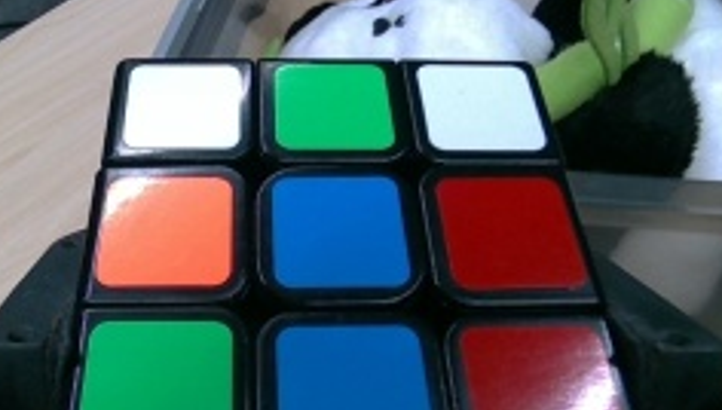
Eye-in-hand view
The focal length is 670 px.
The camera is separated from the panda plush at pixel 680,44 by 229 mm.
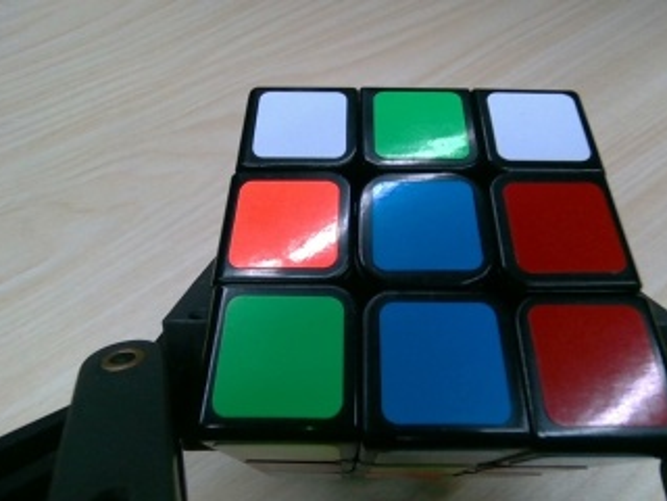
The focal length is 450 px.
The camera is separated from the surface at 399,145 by 78 mm.
